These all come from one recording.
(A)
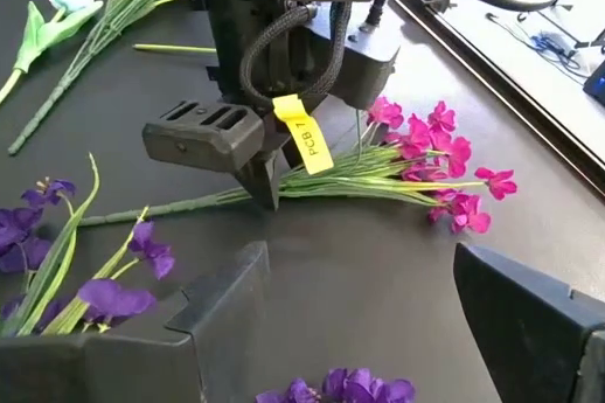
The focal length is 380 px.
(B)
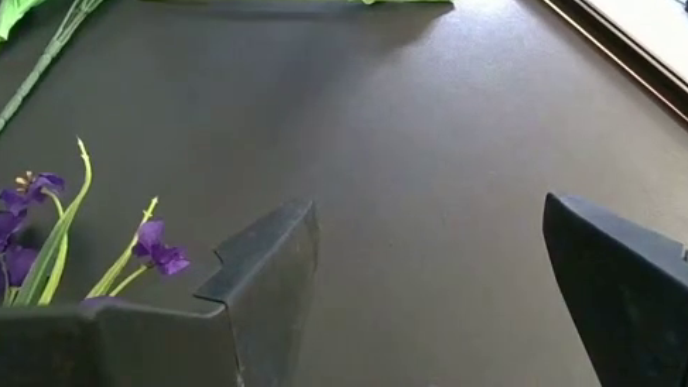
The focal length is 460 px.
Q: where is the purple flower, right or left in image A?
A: Left.
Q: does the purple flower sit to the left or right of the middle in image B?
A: Left.
